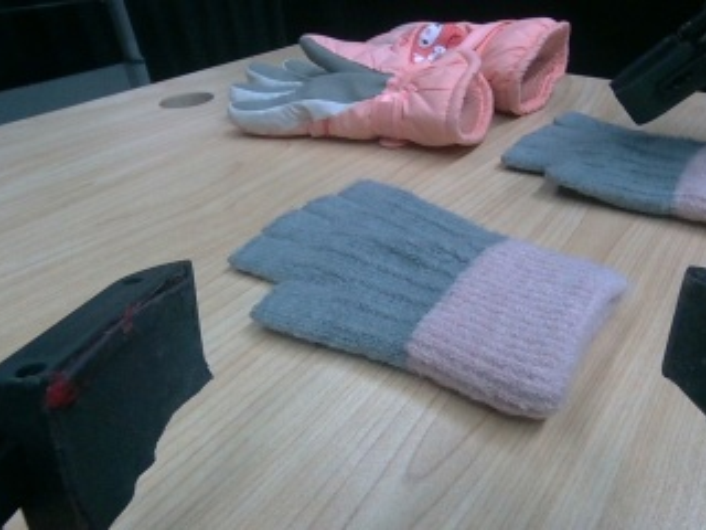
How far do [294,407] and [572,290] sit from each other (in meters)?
0.104

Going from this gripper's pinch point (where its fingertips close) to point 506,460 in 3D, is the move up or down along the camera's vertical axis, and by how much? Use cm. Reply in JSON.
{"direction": "down", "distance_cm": 5.1}

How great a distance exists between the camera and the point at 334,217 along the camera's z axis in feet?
0.776

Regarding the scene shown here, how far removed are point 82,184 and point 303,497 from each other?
0.271 meters

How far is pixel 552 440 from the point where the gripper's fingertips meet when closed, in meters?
0.068

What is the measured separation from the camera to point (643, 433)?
0.138m

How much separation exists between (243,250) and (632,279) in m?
0.173

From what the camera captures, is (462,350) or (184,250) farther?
(184,250)

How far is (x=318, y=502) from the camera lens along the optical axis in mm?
132

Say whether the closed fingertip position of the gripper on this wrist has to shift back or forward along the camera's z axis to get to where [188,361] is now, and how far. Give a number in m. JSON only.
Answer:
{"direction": "back", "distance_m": 0.024}

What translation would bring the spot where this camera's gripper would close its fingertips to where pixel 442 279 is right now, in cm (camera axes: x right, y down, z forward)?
(1.7, -0.1, 7.3)

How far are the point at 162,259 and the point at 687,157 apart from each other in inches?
11.31

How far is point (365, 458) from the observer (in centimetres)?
14.1

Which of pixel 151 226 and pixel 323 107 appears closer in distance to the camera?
pixel 151 226

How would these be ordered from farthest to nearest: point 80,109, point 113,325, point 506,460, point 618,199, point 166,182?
point 80,109 > point 166,182 > point 618,199 > point 506,460 > point 113,325

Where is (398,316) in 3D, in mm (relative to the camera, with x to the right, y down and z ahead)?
(17, 18, 170)

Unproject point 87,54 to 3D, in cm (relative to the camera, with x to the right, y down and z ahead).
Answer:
(-79.8, -63.7, 148.8)

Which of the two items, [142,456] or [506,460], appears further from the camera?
[506,460]

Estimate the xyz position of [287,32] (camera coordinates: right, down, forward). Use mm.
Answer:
(-186, -679, 1400)

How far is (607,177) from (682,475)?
17.0 centimetres

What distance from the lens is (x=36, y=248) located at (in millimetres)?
257

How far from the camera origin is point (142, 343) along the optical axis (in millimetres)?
74

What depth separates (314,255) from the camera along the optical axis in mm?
213

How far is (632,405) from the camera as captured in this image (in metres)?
0.147

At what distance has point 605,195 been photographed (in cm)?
24.1

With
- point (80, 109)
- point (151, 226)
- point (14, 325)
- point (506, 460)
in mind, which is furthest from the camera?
point (80, 109)

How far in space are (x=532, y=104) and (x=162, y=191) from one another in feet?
0.909
